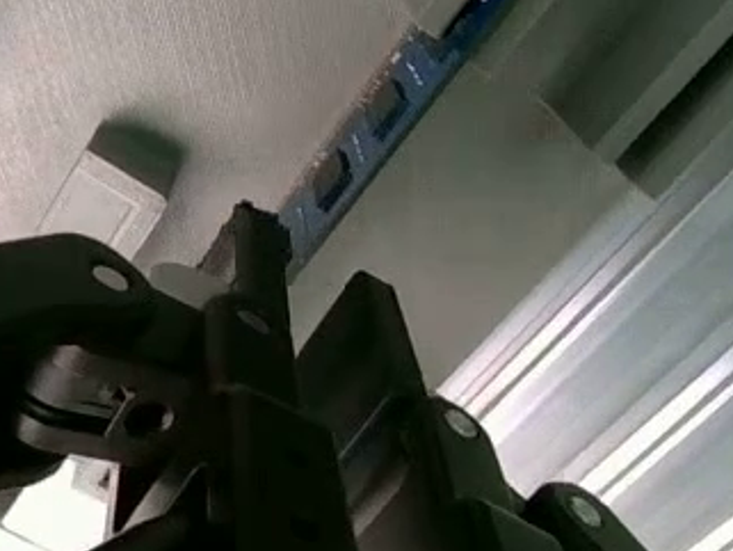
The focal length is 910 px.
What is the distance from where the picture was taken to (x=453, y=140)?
6.89 inches

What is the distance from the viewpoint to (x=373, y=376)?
0.136 metres

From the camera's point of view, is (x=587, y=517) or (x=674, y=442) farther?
(x=674, y=442)

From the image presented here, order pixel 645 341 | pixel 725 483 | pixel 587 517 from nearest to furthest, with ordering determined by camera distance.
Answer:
pixel 587 517
pixel 645 341
pixel 725 483

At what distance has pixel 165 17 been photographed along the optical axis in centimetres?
15.8

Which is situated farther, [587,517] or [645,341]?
[645,341]

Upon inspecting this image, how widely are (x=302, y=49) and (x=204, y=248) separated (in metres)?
0.043

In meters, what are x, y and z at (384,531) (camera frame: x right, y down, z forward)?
(0.002, 0.034, 0.120)

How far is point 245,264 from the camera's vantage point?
0.458ft

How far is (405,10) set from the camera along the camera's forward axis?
15.3 centimetres

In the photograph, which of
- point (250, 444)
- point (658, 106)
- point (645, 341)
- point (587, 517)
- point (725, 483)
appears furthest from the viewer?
point (725, 483)

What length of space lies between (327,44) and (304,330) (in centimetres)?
5.9

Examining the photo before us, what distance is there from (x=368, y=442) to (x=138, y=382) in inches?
1.46

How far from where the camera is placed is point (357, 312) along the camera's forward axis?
0.151 meters

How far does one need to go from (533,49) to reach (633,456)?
0.103m

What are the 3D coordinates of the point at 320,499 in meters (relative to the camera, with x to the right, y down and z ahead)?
(-0.005, 0.023, 0.090)

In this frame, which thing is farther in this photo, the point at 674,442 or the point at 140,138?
the point at 674,442

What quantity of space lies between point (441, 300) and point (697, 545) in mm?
104

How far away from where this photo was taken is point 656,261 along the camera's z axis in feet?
0.647

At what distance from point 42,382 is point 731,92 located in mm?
113

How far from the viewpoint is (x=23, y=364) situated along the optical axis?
0.319 ft

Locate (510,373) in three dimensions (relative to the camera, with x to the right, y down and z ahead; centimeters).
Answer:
(3.1, 2.2, 20.7)

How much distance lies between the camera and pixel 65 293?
0.102 m
